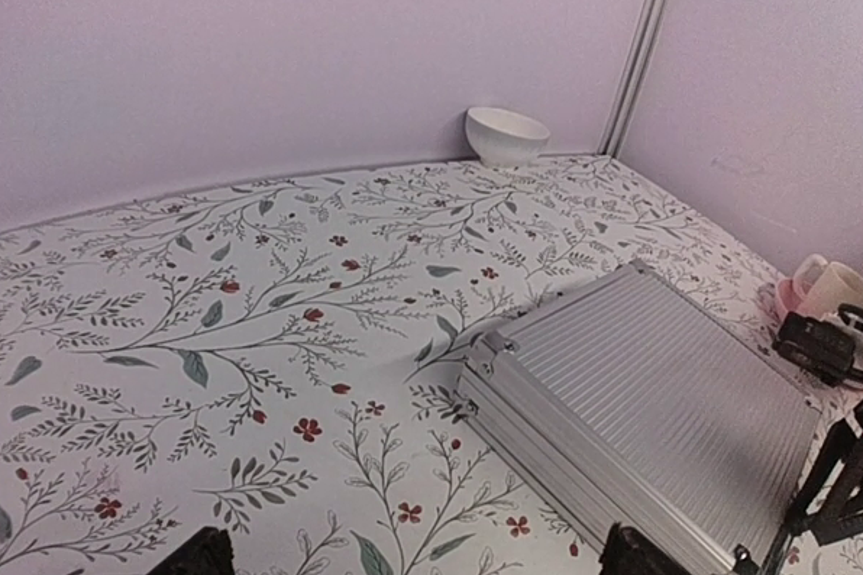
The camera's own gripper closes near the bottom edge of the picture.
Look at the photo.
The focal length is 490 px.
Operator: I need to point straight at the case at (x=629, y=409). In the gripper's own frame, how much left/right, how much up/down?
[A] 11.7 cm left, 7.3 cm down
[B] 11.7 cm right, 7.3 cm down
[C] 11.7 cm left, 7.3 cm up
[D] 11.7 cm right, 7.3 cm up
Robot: [B]
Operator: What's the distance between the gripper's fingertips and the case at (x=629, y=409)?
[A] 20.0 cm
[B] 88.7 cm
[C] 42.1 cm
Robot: [A]
